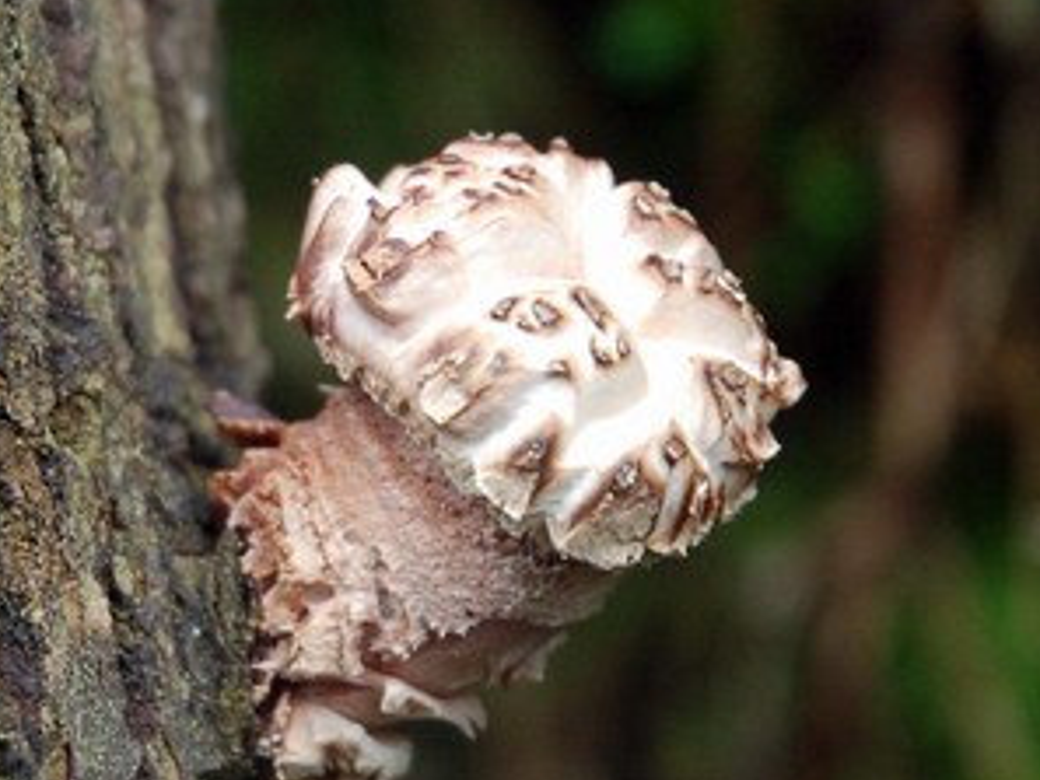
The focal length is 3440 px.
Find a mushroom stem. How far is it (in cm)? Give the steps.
Pixel: (383, 596)
Edges: (337, 393), (404, 771)
Span in pixels = √((404 - 337)² + (771 - 393)²) = 384 px
Physical span ≈ 3.0 cm
Distance from the camera = focal length × physical span / span in pixels = 3440 × 3.0 / 384 = 26.9 cm
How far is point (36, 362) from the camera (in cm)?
25.2
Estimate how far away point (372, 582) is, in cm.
26.7
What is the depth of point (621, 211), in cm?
26.8
